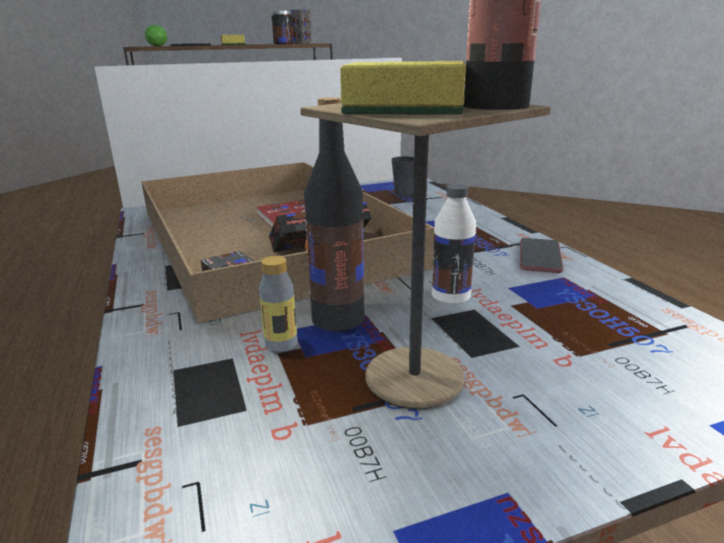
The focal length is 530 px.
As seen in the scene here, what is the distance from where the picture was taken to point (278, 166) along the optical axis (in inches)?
52.91

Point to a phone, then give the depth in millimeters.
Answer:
(540, 255), 940 millimeters

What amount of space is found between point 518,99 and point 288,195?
94.0cm

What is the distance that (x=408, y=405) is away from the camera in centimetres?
56.9

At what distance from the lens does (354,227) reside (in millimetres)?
676

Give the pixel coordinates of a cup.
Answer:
(403,175)

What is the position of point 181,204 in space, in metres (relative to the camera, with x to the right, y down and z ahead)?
(-0.433, -0.162, 1.267)

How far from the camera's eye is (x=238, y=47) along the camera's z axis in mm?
2016

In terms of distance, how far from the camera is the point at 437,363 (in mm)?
635

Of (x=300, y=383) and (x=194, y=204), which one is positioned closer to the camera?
(x=300, y=383)

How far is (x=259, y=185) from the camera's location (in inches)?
52.71

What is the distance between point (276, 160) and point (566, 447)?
1236 mm

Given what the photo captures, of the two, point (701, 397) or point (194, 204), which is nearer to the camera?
point (701, 397)

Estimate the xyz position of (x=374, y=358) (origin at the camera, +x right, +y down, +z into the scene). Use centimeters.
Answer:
(1.5, 10.7, 64.6)

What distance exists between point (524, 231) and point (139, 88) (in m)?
1.023

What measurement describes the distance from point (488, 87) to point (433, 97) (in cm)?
5.7

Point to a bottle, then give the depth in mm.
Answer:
(453, 248), 759 mm

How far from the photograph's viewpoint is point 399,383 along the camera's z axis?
1.966 feet

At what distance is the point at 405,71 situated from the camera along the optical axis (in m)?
0.435

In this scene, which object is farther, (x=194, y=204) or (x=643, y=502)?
(x=194, y=204)
